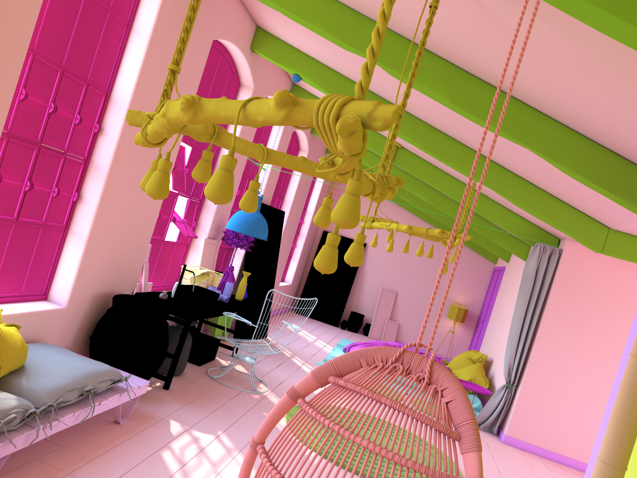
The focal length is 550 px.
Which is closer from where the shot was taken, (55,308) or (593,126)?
(593,126)

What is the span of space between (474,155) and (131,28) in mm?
3728

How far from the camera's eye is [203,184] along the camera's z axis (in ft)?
23.2

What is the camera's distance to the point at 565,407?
744 cm

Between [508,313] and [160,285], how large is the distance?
6300mm

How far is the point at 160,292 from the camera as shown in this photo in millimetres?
6152

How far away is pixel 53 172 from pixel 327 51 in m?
3.10

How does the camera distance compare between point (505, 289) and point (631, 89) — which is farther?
point (505, 289)

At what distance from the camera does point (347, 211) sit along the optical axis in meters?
1.86

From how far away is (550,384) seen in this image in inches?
295

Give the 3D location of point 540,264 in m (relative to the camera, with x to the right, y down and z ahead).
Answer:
(3.08, 0.26, 7.65)

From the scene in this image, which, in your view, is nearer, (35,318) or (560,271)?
(35,318)

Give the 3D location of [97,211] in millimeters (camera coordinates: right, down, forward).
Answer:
(-1853, -281, 4635)

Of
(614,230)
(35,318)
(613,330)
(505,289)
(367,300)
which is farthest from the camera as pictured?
(367,300)

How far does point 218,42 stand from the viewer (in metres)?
6.25

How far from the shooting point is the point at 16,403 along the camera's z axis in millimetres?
3147

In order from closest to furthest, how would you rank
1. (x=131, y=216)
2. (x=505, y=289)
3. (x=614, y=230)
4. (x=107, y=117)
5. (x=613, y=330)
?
(x=107, y=117) → (x=131, y=216) → (x=614, y=230) → (x=613, y=330) → (x=505, y=289)

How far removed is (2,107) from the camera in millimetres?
3343

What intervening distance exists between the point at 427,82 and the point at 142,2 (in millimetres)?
2485

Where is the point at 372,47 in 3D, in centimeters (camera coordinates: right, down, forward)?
(17, -63, 175)

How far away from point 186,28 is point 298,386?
210 centimetres

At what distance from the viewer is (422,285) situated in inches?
541

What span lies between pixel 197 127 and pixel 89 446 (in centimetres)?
248
